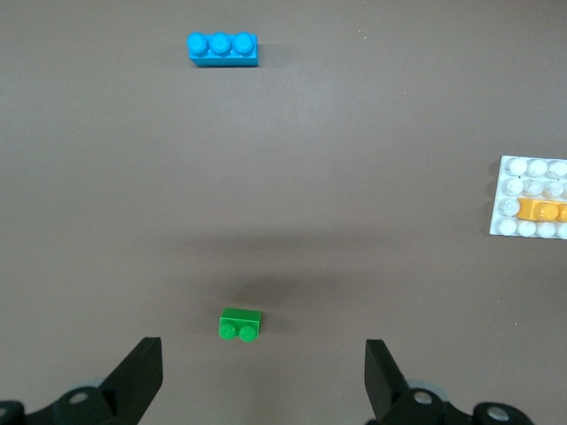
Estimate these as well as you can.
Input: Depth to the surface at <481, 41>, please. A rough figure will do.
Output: ~51 centimetres
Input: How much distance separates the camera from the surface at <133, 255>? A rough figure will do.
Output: ~56 centimetres
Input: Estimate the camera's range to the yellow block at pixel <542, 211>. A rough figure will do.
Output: ~52 centimetres
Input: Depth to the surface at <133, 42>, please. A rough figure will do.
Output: ~51 centimetres
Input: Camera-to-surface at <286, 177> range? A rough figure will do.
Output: ~54 centimetres
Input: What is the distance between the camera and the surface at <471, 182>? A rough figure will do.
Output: ~55 centimetres
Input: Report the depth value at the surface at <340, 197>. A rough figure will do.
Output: ~55 centimetres
